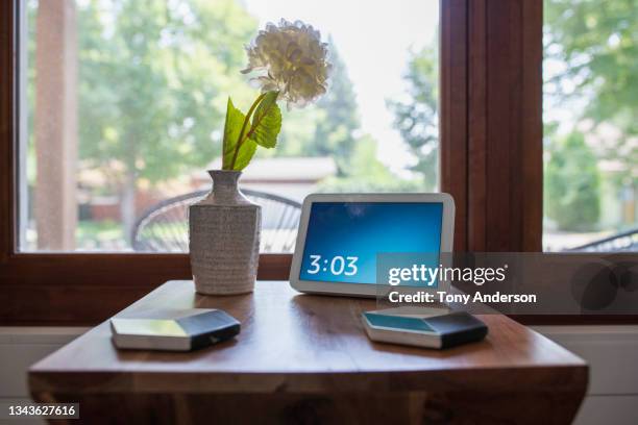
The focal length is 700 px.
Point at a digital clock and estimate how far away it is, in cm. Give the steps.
Location: (365, 236)
Endpoints: (295, 254), (443, 215)
Size in the image = √((443 - 295)² + (254 - 215)²) = 153 px
Real size ≈ 18.9 cm
Depth = focal length × real size / size in the image = 700 × 18.9 / 153 = 86.5 cm
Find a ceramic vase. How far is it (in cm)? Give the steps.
Location: (224, 238)
Endpoints: (223, 294), (225, 171)
Size in the image = √((225 - 223)² + (294 - 171)²) = 123 px
Real size ≈ 14.8 cm
Depth = focal length × real size / size in the image = 700 × 14.8 / 123 = 84.2 cm
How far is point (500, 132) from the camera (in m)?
1.05
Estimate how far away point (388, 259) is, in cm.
83.7
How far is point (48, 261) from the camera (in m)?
1.05
